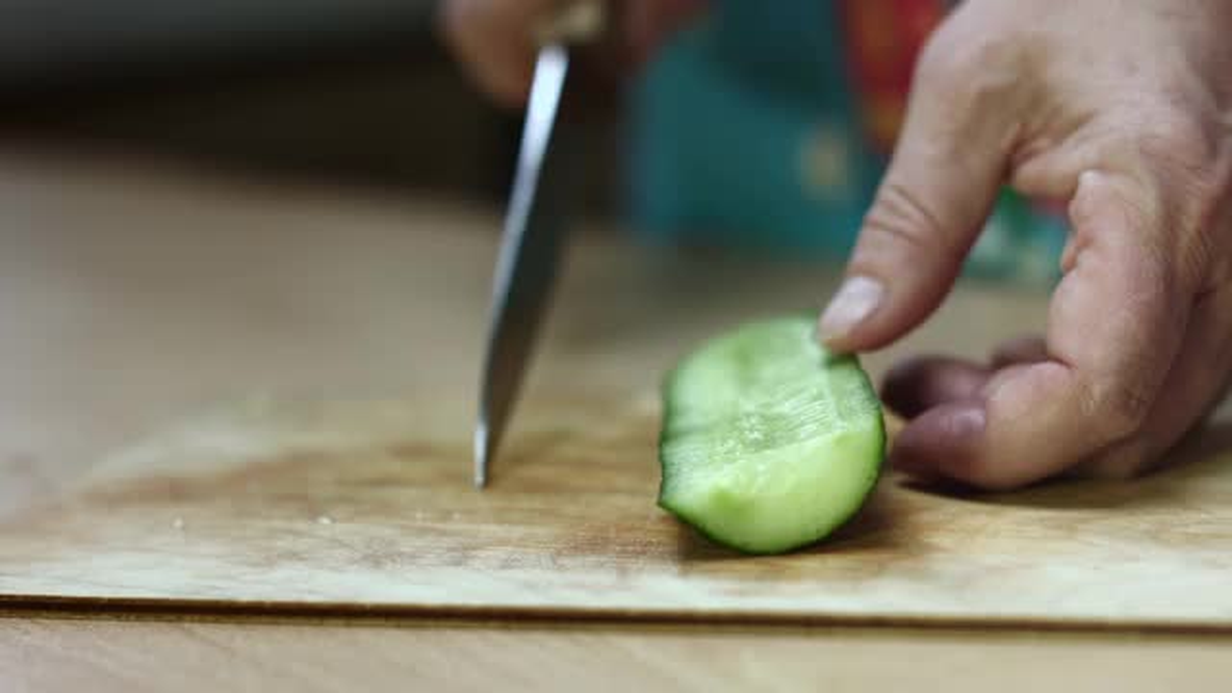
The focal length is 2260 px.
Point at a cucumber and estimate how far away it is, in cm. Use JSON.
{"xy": [769, 437], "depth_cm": 42.4}
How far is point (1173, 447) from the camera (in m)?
0.459
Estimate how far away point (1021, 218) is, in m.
0.682
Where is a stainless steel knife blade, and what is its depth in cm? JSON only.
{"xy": [528, 251], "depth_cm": 54.8}
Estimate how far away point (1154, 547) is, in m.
0.406
